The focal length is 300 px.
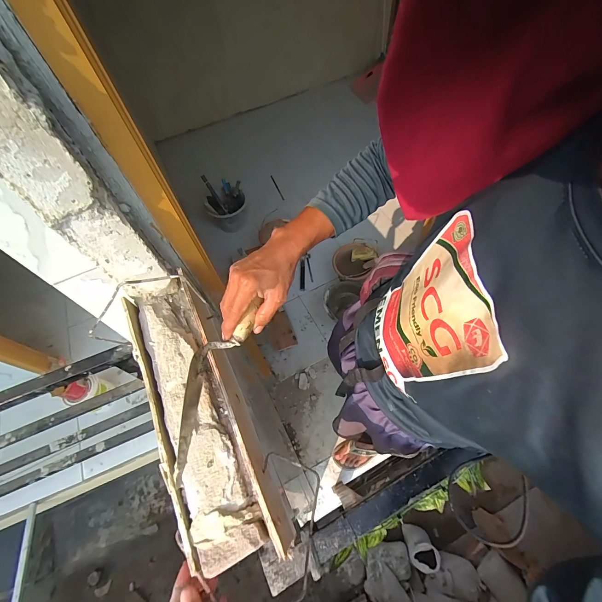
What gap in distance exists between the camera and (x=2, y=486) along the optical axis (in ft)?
4.08

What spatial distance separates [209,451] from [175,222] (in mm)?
396

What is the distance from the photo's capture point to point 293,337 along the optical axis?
5.295ft

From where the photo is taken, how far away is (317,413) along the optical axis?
141.1cm

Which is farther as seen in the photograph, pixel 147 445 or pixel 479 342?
pixel 147 445

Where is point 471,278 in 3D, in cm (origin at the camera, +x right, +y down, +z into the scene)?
(13.4, -1.7, 23.3)

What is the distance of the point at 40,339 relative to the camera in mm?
1891

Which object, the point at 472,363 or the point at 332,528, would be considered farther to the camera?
the point at 332,528

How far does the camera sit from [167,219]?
537mm

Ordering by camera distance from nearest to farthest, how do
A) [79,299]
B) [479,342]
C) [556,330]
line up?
1. [556,330]
2. [479,342]
3. [79,299]

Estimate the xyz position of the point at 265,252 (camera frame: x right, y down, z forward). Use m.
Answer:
(-0.050, -0.069, 0.422)

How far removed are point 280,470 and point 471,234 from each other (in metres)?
1.28

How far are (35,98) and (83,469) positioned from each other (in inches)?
68.33

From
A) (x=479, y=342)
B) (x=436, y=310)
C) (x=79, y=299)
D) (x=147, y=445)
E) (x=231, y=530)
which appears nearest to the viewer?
(x=479, y=342)

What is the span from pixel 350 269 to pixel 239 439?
1320 millimetres

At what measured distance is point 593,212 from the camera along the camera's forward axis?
0.509ft

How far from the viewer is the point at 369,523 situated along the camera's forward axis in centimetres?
47.5

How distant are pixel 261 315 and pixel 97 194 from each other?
27.9cm

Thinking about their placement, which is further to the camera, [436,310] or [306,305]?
[306,305]

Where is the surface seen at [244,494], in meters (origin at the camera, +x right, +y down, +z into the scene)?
(-0.077, 0.263, 0.405)

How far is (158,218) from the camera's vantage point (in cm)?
52.4

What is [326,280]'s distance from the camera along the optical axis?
1.79 metres

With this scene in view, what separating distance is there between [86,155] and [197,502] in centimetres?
48.5
